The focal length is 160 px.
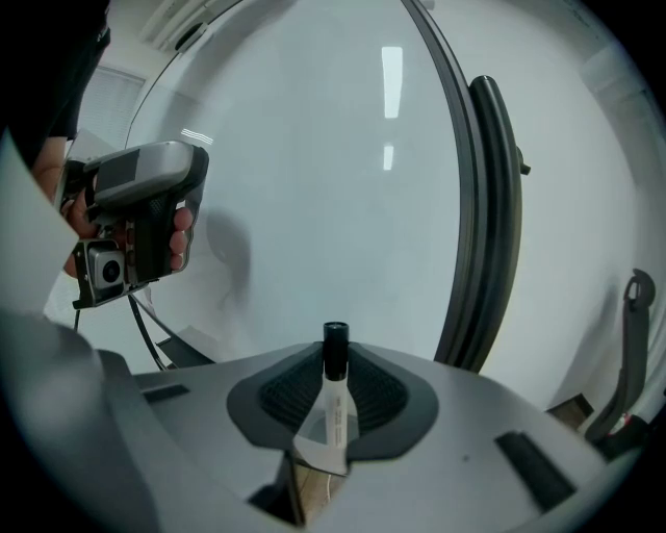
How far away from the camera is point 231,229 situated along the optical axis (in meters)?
0.181

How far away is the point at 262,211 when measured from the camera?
0.170 metres

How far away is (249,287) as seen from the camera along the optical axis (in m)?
0.193

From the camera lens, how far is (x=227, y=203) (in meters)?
0.175

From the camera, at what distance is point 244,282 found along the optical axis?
0.631 feet

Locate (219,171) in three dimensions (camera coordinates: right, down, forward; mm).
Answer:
(-159, -130, 167)

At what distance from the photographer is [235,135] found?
0.154 metres

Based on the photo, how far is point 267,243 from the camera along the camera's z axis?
17.7 centimetres

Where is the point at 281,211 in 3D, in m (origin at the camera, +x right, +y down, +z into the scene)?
(-0.061, -0.061, 0.167)

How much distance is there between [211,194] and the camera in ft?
0.574

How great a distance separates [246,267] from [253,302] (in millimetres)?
49

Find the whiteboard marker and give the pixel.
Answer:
(331, 401)
